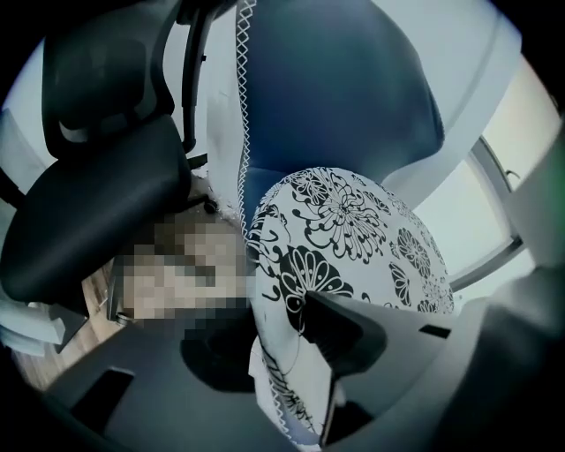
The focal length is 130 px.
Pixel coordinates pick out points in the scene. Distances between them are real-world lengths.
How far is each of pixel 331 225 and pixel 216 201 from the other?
0.635m

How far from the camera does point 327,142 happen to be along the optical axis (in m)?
0.194

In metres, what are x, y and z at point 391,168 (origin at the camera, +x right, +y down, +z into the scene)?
(0.275, -0.146, 0.266)

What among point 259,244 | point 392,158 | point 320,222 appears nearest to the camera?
point 259,244

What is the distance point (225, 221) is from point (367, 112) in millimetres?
648

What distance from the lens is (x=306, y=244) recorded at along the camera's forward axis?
122mm

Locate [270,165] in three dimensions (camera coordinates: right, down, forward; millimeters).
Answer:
(-20, -102, 213)

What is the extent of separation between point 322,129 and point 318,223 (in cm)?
15.3

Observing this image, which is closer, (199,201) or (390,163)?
(390,163)

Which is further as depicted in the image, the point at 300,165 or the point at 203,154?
the point at 203,154

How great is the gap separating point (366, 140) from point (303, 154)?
12.6cm

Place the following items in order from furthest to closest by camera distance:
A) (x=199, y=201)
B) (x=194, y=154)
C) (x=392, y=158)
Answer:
(x=194, y=154) > (x=199, y=201) > (x=392, y=158)

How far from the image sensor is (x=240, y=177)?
0.673ft

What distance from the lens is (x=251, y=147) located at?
0.604 ft

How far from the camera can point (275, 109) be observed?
0.459ft

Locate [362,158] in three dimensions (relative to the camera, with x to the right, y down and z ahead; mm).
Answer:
(162, -137, 230)

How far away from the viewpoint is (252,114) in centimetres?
14.2

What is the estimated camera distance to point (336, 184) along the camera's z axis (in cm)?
18.1

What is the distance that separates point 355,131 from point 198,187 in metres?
0.832

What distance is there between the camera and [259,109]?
136 millimetres

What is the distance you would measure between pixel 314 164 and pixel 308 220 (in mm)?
143

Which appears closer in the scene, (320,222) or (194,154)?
(320,222)

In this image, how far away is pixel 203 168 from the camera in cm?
79.8
